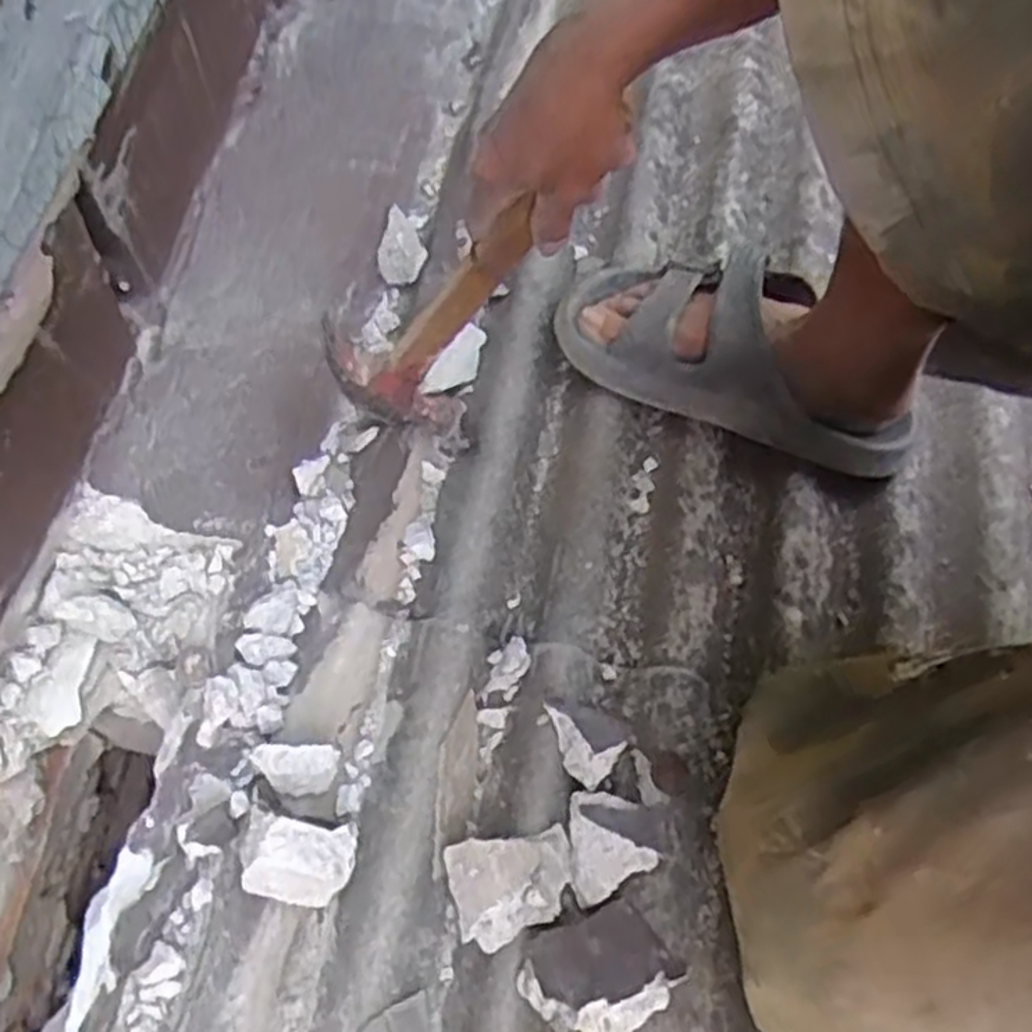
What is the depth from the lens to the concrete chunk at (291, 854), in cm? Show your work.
Edges: (239, 859), (355, 859)
Actual size across the line of sight ≈ 6.3 cm
Apparent size = 355 − 239 = 116 px
Focal length ≈ 930 px
Distance from the camera = focal length × actual size ÷ apparent size = 930 × 6.3 ÷ 116 = 50.5 cm
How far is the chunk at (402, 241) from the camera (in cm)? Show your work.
Edges: (413, 217), (393, 287)
Actual size across the line of sight ≈ 5.9 cm
Apparent size = √((413 − 393)² + (287 − 217)²) = 73 px
Distance from the camera = focal length × actual size ÷ apparent size = 930 × 5.9 ÷ 73 = 75.2 cm
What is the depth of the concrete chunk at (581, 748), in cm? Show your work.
Edges: (544, 705), (616, 766)
Actual size across the line of sight ≈ 5.7 cm
Apparent size = √((616 − 544)² + (766 − 705)²) = 94 px
Distance from the camera = focal length × actual size ÷ apparent size = 930 × 5.7 ÷ 94 = 56.4 cm
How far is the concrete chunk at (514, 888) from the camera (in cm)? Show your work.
Edges: (450, 895), (570, 871)
Actual size across the line of sight ≈ 6.7 cm
Apparent size = √((570 − 450)² + (895 − 871)²) = 122 px
Distance from the camera = focal length × actual size ÷ apparent size = 930 × 6.7 ÷ 122 = 51.1 cm
